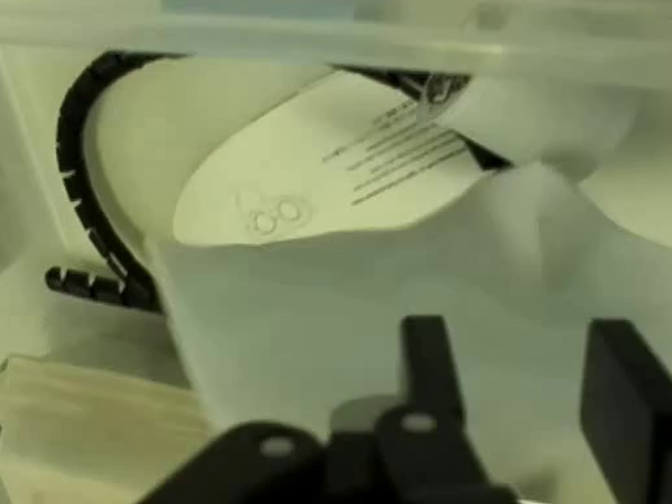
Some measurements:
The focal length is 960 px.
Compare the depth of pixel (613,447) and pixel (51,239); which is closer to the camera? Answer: Pixel (613,447), it seems.
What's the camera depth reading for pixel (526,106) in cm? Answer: Roughly 25.0 centimeters from the viewpoint.
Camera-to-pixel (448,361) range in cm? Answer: It's roughly 15.0 centimeters from the lens.
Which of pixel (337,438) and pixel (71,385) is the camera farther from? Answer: Probably pixel (71,385).
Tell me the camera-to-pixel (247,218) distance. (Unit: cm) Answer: 35.2 centimeters, roughly.
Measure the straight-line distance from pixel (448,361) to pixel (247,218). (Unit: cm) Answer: They're about 21.0 centimeters apart.
